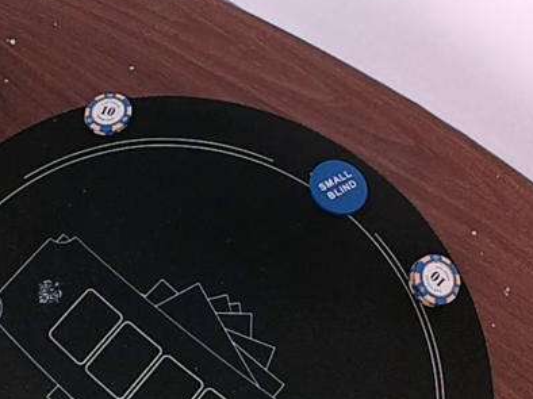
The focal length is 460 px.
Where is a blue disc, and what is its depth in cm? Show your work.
Location: (340, 188)
Endpoints: (310, 187), (367, 187)
Size in pixels = 367 − 310 = 57 px
Real size ≈ 4.8 cm
Depth = focal length × real size / size in pixels = 460 × 4.8 / 57 = 38.7 cm
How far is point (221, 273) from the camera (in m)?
0.323
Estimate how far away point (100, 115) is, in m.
0.359
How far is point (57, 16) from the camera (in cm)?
41.7
